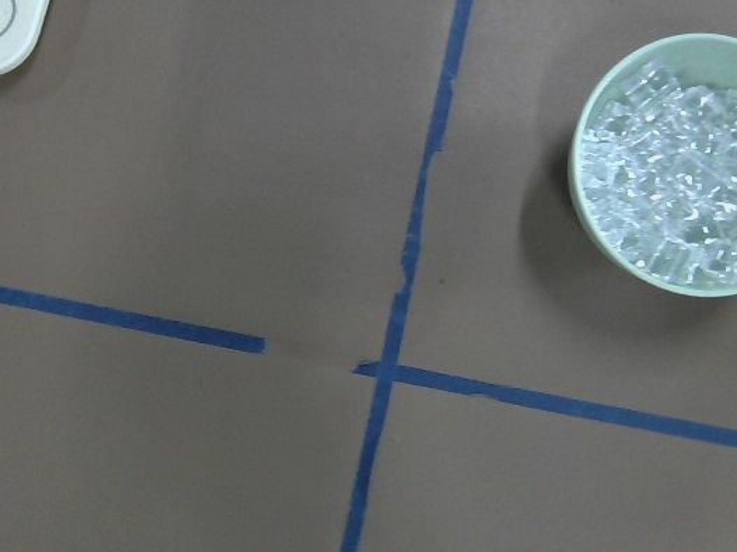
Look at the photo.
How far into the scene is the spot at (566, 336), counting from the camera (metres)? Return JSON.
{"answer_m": 0.379}
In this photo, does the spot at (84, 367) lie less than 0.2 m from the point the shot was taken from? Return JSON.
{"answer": false}
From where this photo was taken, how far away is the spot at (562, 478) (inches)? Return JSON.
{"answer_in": 14.8}
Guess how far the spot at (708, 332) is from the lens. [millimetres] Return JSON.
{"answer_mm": 380}
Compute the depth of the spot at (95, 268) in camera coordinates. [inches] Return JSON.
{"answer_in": 14.9}
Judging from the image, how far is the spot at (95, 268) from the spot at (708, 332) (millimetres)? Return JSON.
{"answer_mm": 359}
